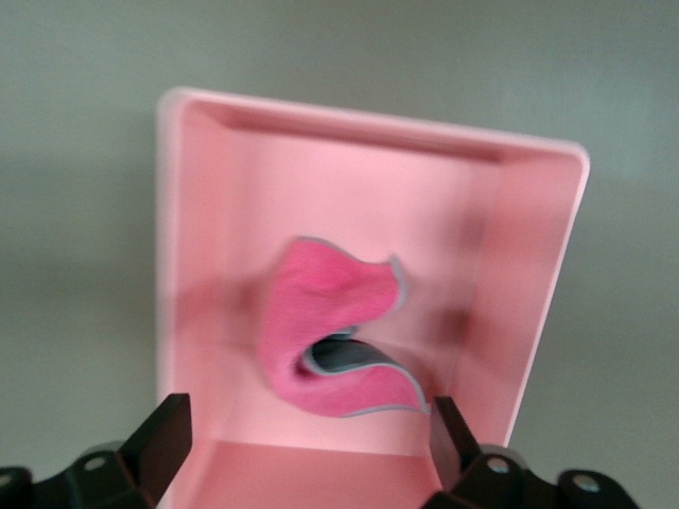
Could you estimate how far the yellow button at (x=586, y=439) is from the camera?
There isn't a yellow button in this view.
Checking: how far is the cloth at (x=324, y=330) from my camera right now?
~343 millimetres.
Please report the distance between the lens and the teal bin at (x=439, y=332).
I can't find the teal bin in this picture.
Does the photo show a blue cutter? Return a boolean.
False
Say the depth of the bin at (x=530, y=297).
~283 millimetres.
